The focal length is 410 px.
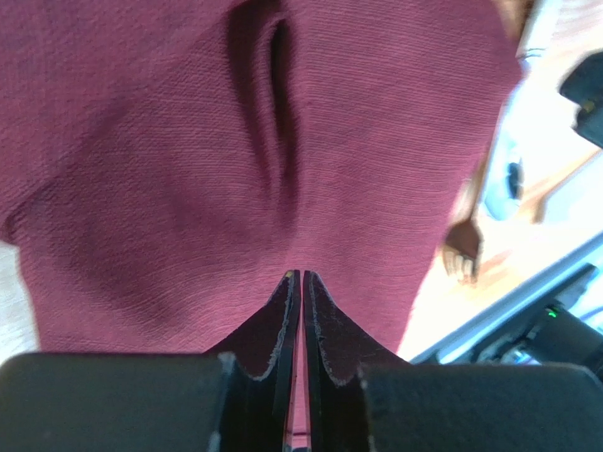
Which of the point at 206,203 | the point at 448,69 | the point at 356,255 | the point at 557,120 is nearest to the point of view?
the point at 206,203

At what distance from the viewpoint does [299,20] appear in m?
0.12

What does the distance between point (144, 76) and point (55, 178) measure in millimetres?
35

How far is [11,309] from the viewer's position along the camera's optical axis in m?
0.12

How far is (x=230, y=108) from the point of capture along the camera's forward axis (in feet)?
0.40

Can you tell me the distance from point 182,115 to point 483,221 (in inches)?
8.52

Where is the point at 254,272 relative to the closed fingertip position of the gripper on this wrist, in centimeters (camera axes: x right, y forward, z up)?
(-1.8, 1.0, 0.2)

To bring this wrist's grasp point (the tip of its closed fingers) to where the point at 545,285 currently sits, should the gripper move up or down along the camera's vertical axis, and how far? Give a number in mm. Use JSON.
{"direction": "down", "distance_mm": 40}

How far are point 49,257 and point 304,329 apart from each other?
76mm

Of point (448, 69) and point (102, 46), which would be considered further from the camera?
point (448, 69)

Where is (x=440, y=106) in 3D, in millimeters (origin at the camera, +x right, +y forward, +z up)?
(57, 168, 49)

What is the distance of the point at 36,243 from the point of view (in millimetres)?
111

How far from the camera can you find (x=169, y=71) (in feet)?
0.36

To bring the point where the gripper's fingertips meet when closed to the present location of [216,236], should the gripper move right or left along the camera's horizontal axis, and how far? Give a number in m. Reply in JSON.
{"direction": "left", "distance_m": 0.030}

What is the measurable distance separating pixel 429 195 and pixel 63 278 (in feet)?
0.50

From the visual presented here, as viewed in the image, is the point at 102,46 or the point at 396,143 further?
the point at 396,143

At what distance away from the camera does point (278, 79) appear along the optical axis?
0.13 meters

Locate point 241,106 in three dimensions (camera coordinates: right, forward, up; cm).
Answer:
(-1.8, 12.5, 3.7)

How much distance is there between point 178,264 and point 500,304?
33.7 cm

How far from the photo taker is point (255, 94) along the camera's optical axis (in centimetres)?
12.6

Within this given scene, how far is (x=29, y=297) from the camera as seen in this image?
0.391 ft

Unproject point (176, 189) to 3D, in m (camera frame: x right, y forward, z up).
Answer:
(-0.039, 0.127, 0.011)

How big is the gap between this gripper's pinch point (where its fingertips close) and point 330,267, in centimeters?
3.7

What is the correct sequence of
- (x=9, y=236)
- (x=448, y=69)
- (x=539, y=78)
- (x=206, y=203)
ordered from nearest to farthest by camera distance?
(x=9, y=236)
(x=206, y=203)
(x=448, y=69)
(x=539, y=78)

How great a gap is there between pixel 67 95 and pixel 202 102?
34mm

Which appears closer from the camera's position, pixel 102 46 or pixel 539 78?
pixel 102 46

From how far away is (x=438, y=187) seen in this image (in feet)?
0.62
